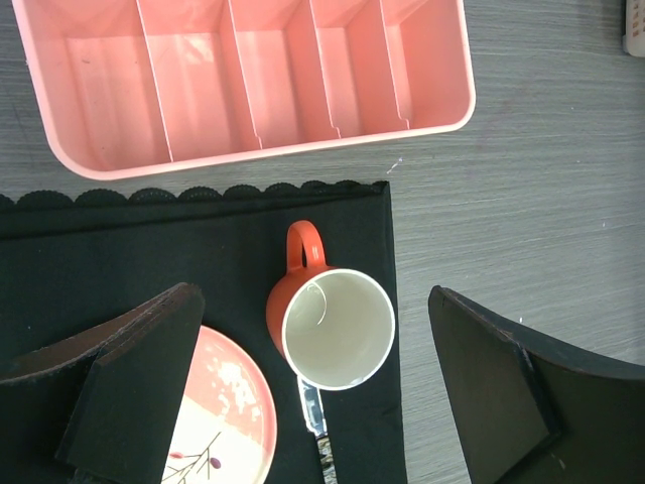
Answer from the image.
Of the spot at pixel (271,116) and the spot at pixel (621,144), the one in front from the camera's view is the spot at pixel (271,116).
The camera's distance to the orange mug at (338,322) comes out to 33.8 cm.
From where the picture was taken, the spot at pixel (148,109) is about 31.7 cm away.
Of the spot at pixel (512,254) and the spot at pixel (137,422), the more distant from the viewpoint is the spot at pixel (512,254).
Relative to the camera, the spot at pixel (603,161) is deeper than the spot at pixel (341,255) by 12.6 cm.
